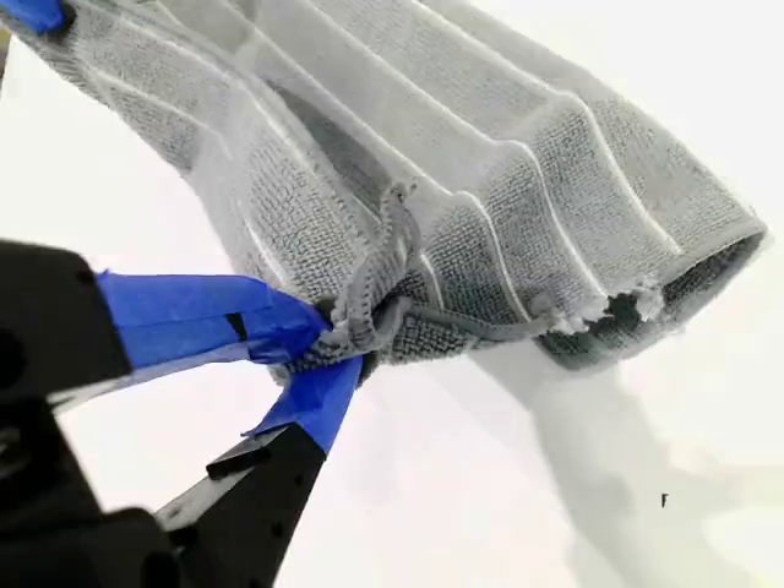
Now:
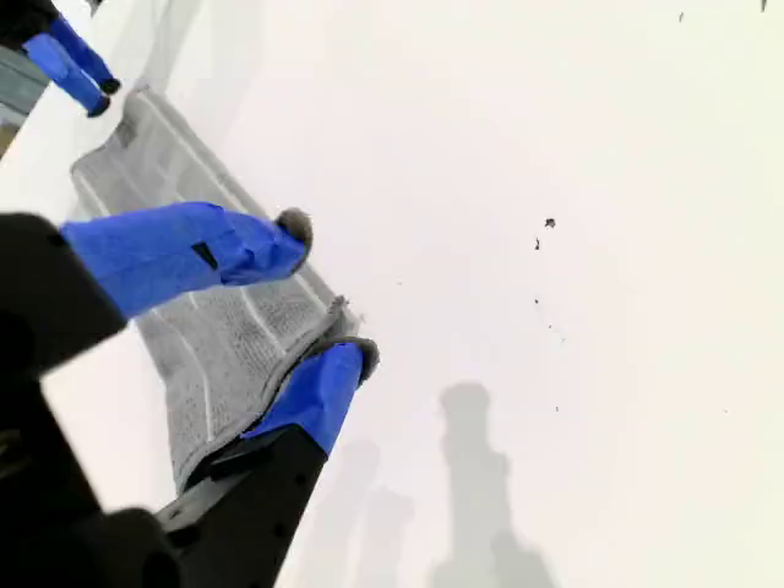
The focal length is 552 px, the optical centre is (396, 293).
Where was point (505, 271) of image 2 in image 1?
out of view
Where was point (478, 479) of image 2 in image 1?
out of view
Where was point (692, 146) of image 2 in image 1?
out of view
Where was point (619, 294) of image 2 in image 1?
out of view
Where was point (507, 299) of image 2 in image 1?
out of view
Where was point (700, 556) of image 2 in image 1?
out of view
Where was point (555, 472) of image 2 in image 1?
out of view
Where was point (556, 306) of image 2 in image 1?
out of view
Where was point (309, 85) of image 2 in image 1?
out of view
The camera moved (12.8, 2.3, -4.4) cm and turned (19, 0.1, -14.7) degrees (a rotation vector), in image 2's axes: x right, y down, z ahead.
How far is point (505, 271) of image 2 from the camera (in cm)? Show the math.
Match in image 1: out of view, so can't triangulate
Estimated depth ≈ 19.5 cm
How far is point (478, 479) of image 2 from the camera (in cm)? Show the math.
Match in image 1: out of view, so can't triangulate
Estimated depth ≈ 18.1 cm
